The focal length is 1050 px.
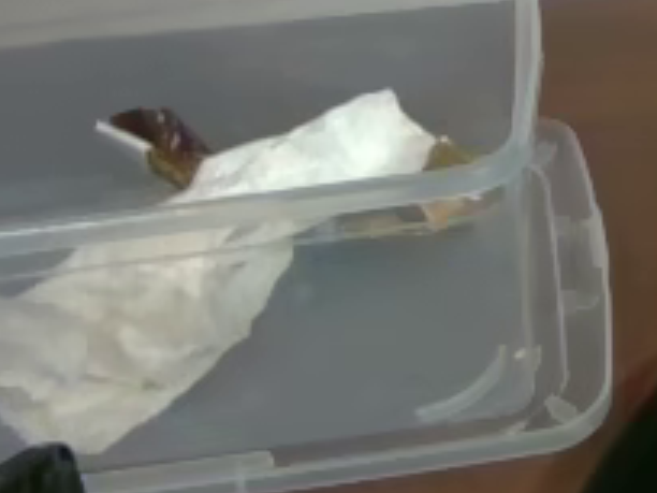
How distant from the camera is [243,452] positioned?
35.2 cm

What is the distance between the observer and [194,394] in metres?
0.38

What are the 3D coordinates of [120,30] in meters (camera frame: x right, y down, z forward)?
(-0.084, -0.091, 0.467)

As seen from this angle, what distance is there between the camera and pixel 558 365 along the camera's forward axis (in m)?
0.35

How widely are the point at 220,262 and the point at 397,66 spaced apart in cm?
12.4

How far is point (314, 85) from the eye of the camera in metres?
0.47

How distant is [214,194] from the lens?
1.359ft

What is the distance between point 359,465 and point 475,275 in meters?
0.09

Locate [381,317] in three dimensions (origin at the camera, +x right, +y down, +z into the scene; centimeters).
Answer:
(2.0, 2.5, 38.7)

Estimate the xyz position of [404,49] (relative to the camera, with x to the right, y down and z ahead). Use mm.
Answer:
(32, -84, 451)

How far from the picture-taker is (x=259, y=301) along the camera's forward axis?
40.3 cm

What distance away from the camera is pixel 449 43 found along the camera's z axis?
1.447ft

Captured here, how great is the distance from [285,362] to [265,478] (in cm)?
4.9

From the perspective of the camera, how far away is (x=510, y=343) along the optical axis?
0.36 meters

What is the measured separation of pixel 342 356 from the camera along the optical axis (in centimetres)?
37.2

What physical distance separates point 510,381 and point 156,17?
0.737 ft
